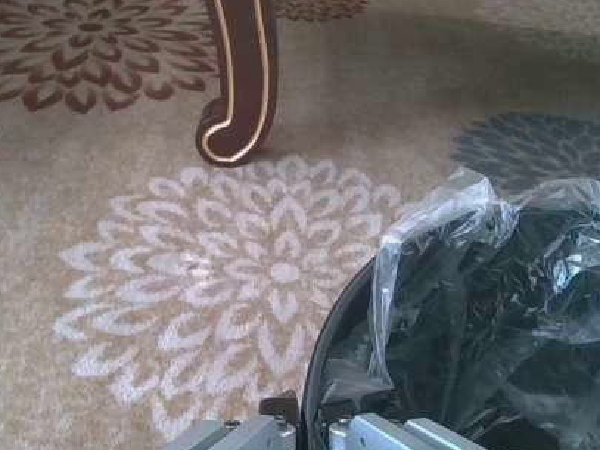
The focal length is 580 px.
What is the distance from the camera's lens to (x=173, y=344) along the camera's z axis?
0.519 m

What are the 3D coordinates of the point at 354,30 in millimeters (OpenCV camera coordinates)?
(105, -374, 1167)

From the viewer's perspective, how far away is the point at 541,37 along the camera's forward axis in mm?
1252

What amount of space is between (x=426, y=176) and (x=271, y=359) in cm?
38.0

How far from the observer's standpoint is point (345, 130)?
0.859m

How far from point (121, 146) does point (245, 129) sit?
169mm

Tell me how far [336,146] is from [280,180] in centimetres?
12.1

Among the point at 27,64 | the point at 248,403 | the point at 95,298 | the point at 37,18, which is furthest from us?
the point at 37,18

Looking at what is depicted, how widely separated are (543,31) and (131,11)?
0.842 meters

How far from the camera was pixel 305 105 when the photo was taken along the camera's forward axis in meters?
0.902

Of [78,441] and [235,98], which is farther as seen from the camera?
[235,98]

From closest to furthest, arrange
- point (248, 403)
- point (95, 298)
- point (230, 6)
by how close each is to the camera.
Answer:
point (248, 403) < point (95, 298) < point (230, 6)

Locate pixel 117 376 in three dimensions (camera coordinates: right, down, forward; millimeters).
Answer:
(-157, 130, 483)

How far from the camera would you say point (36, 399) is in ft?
1.498

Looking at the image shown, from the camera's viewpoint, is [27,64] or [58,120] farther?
[27,64]

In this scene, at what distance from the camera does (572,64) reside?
1.155 metres

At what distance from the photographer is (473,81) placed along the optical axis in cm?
104.4

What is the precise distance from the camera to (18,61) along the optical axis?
2.980 feet

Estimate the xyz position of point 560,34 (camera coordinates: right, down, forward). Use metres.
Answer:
(0.548, -0.397, 1.280)

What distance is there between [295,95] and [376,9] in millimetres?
459

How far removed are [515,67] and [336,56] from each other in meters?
0.335

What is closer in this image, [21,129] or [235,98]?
[235,98]

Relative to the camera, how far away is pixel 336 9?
124.3 cm
